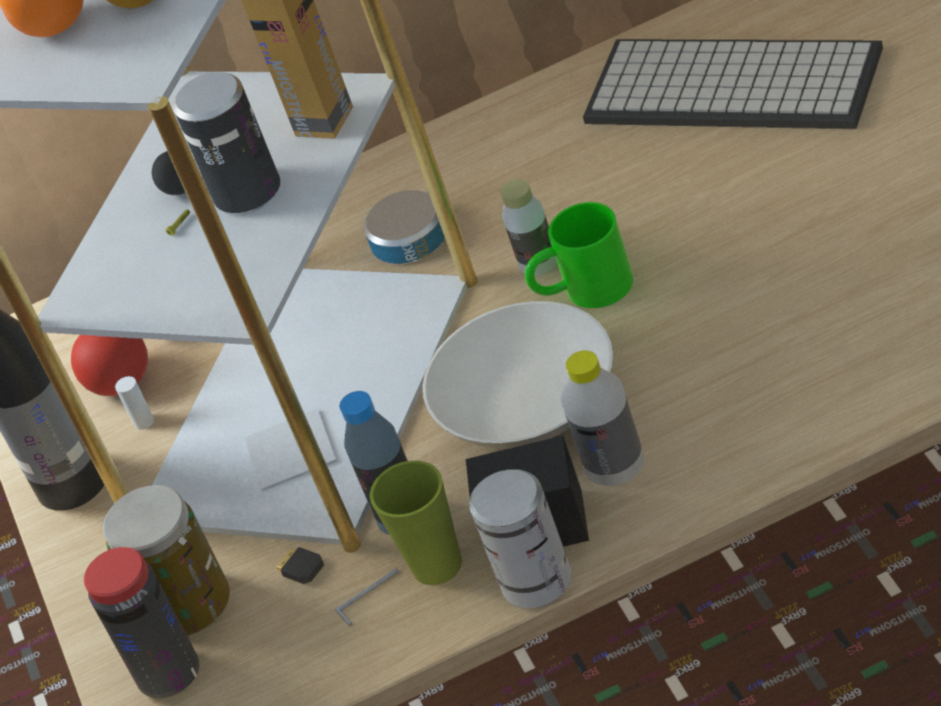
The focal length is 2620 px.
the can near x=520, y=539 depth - 2.29m.
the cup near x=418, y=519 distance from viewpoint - 2.34m.
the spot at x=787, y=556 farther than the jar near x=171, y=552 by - 1.02m.
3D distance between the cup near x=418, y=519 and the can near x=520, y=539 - 0.10m.
